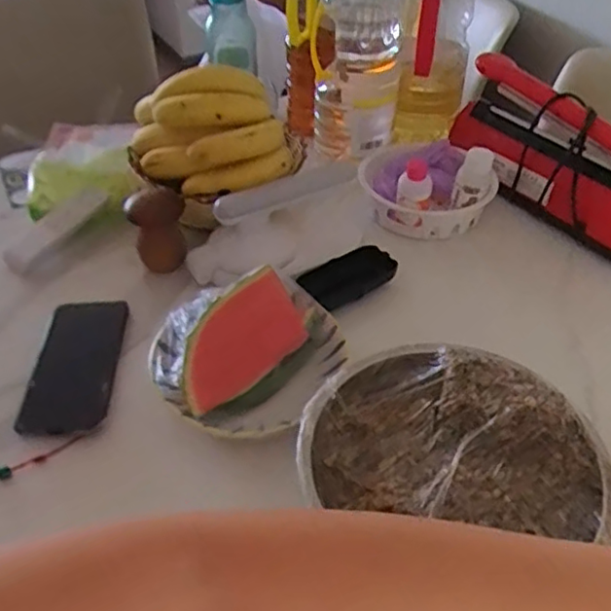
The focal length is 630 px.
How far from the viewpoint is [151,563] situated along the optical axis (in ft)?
0.83

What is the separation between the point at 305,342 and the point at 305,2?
44.5 cm

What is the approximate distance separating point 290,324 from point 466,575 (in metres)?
0.30

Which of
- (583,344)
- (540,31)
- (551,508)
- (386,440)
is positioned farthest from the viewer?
(540,31)

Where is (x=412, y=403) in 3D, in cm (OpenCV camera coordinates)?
(8.3, 7.6, 48.5)

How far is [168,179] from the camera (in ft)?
2.28

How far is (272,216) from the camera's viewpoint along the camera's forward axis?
0.66 metres

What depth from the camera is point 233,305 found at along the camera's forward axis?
21.70 inches

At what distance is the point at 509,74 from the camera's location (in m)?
0.73

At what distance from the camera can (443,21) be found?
0.74 meters

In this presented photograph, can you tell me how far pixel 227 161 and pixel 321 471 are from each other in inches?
14.08

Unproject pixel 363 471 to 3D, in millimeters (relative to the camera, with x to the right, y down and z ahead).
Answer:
(43, 124, 467)

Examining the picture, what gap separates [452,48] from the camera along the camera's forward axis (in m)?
0.77

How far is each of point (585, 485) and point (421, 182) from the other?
355mm

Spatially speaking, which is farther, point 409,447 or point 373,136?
point 373,136

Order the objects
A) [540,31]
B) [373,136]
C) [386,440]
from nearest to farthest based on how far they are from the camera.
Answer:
[386,440] → [373,136] → [540,31]

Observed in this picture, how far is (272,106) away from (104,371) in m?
0.46

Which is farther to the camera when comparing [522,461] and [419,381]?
[419,381]

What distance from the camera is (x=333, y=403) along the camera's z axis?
1.600ft

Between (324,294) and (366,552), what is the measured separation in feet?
1.25

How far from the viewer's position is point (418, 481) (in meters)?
0.45

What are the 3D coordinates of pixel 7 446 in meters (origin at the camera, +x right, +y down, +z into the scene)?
(-0.255, 0.120, 0.535)

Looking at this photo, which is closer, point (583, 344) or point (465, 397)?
point (465, 397)
